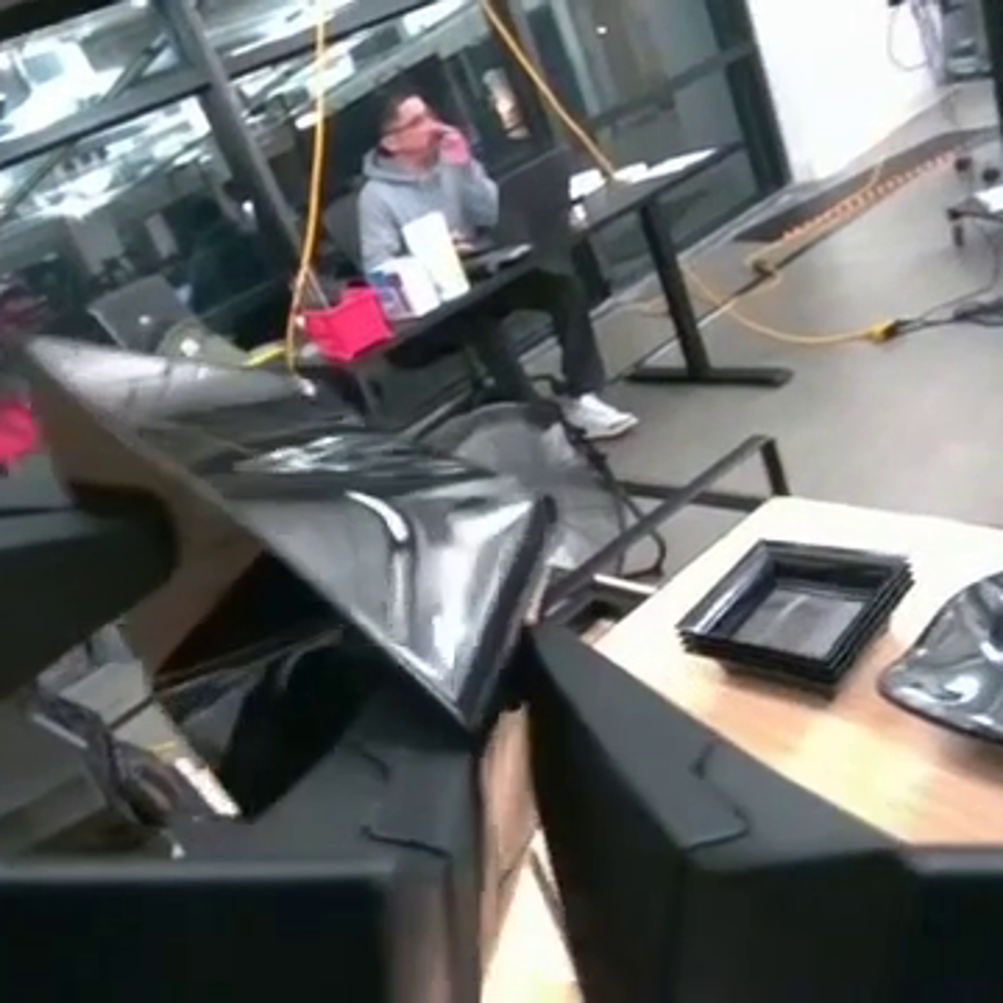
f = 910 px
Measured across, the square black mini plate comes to 65 millimetres.
